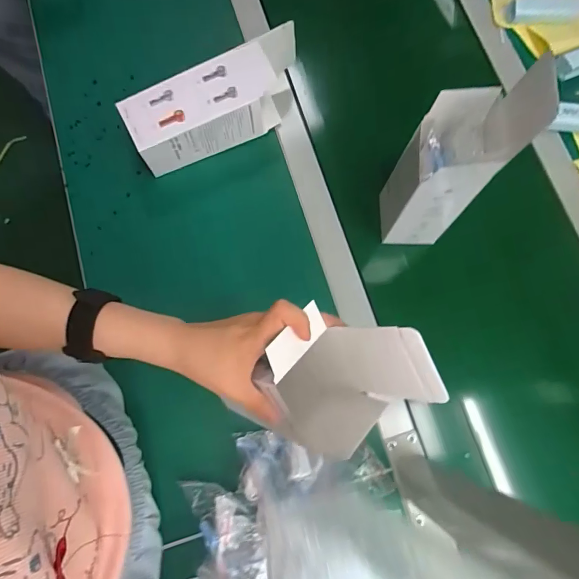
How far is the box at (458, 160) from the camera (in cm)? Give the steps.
Endpoints: (553, 56), (380, 231)
Real size ≈ 27.0 cm
Size in pixels = √((553 - 380)² + (231 - 56)²) = 246 px
Focal length ≈ 400 px
Distance = focal length × real size / size in pixels = 400 × 27.0 / 246 = 43.9 cm
